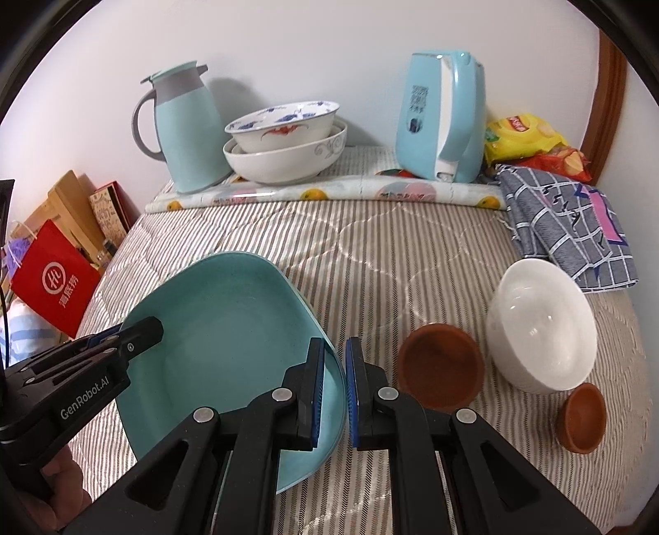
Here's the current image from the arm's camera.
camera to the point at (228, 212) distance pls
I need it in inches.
14
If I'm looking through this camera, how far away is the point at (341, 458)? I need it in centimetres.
16
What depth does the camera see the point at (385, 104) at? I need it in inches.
15
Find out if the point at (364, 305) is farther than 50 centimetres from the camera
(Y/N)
N
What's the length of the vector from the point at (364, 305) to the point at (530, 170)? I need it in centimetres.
31
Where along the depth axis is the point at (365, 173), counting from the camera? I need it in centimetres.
38
